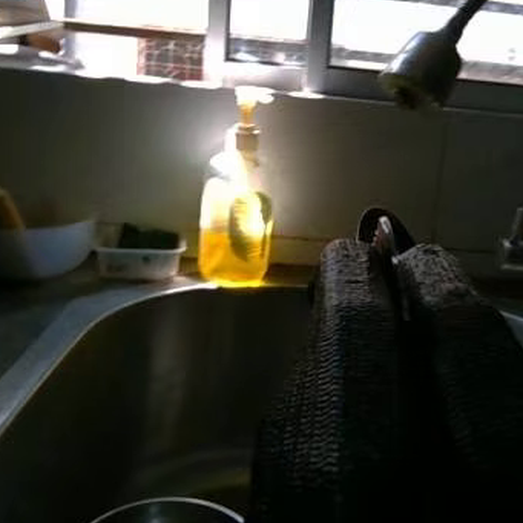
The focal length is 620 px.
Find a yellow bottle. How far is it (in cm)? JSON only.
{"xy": [235, 206], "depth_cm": 62.8}
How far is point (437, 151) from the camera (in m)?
0.707
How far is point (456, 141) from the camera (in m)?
0.708
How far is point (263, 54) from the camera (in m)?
0.754
